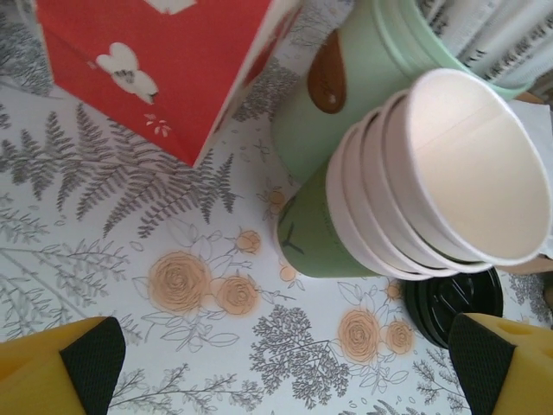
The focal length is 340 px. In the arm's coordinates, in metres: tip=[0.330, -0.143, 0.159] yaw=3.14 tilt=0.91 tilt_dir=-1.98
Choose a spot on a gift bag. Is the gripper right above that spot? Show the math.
Gift bag: pixel (168, 67)
Where the gripper would land: (185, 333)
Gap right in the picture ~ -0.036 m
Gap up in the picture ~ 0.128 m
Picture right, in the arm's axes = (cos(yaw), sin(yaw)) = (cos(3.14), sin(3.14)) = (-1.000, 0.002)
Picture up, in the arm's axes = (-sin(yaw), cos(yaw)) = (-0.002, -1.000)
Move = gap right * picture right + gap up * picture up = -0.036 * (-1.000, 0.002) + 0.128 * (-0.002, -1.000) = (0.036, -0.128) m
New position = tip + move = (0.330, -0.143) + (0.036, -0.128) = (0.366, -0.271) m
Distance to move = sqrt(0.036**2 + (-0.128)**2) = 0.133 m
Lined up (within 0.02 m)? 0.133 >= 0.02, so no
